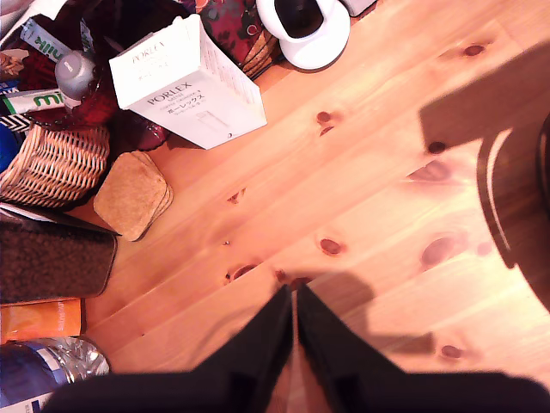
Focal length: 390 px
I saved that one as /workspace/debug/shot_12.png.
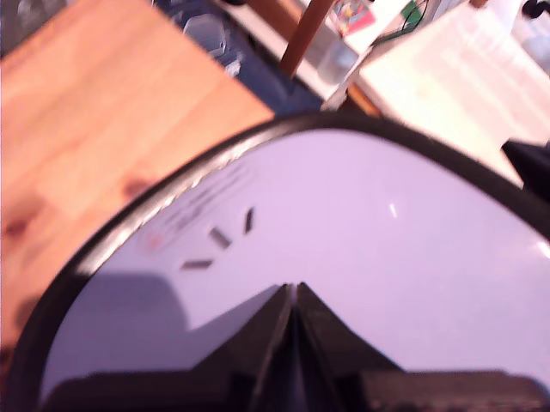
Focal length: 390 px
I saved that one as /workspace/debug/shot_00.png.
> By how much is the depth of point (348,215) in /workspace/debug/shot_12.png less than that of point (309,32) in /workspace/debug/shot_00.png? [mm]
169
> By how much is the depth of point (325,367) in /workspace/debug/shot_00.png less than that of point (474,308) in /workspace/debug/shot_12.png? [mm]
285
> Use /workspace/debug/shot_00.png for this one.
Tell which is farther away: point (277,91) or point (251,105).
point (277,91)
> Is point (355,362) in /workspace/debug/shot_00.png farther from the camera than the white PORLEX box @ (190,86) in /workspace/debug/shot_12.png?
no
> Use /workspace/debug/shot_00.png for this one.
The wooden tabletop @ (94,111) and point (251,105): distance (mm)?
158
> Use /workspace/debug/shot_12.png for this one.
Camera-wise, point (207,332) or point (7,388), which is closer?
point (7,388)
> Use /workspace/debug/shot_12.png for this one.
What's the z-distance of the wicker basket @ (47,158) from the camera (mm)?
460
